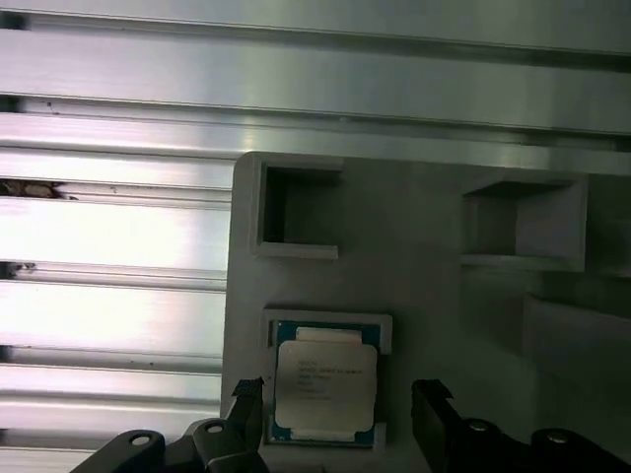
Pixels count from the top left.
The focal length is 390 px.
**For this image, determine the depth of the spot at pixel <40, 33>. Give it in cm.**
18.5 cm

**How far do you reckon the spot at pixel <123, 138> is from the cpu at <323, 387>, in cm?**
14.9 cm

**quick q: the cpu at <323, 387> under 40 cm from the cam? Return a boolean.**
True

